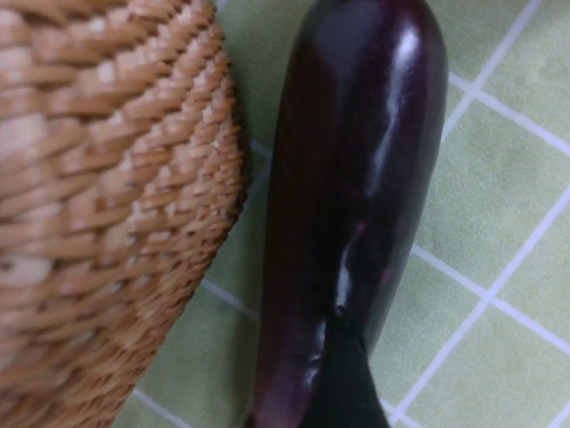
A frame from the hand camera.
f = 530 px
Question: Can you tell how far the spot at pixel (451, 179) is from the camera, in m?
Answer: About 0.165 m.

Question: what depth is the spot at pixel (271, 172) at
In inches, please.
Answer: Roughly 5.6 in.

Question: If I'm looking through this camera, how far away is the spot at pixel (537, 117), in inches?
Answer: It's roughly 6.3 in from the lens.

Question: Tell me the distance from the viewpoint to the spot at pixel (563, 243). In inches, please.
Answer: Looks like 6.3 in.

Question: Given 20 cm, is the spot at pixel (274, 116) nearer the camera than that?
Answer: Yes

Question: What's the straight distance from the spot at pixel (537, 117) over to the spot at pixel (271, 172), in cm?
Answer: They're about 8.1 cm apart.

